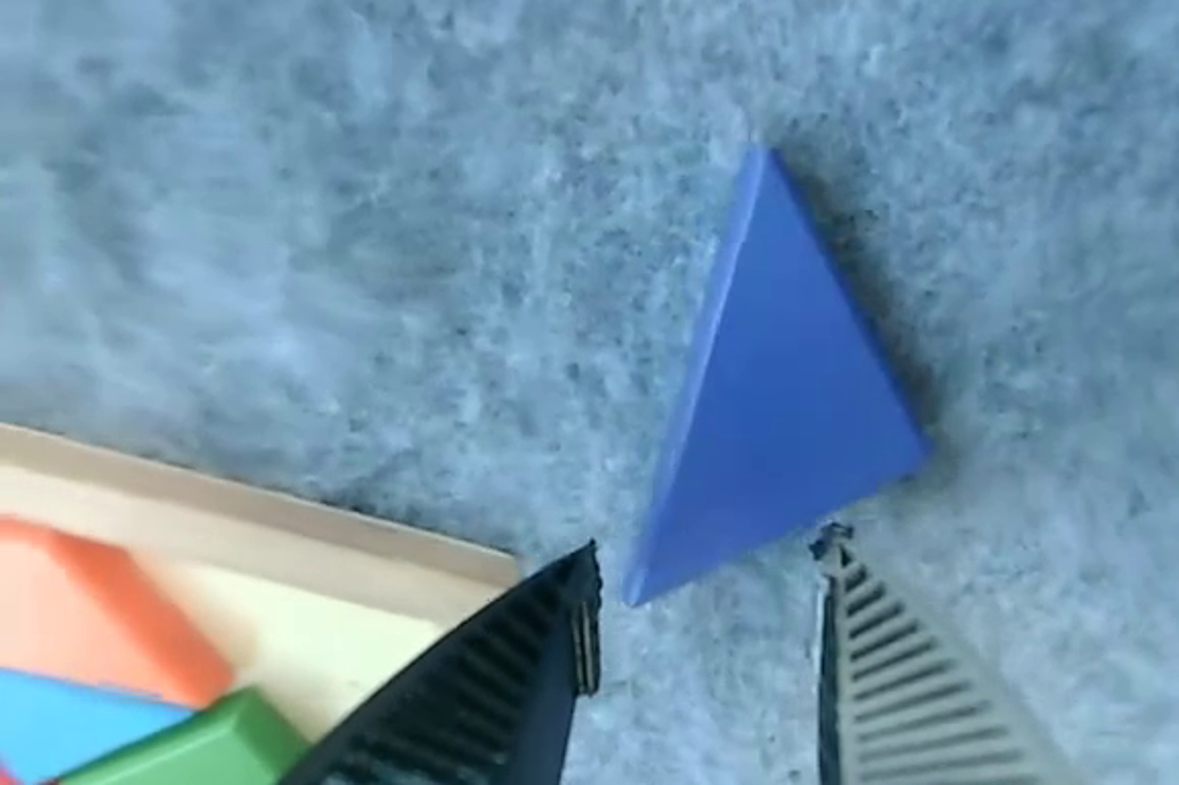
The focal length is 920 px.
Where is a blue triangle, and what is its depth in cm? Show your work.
Location: (790, 427)
Endpoints: (688, 373), (922, 437)
Apparent span = √((922 - 688)² + (437 - 373)²) = 243 px
Actual span ≈ 3.1 cm
Depth = focal length × actual span / apparent span = 920 × 3.1 / 243 = 11.7 cm
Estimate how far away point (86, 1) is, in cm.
10.0
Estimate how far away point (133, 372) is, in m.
0.121
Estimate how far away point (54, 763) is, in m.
0.139
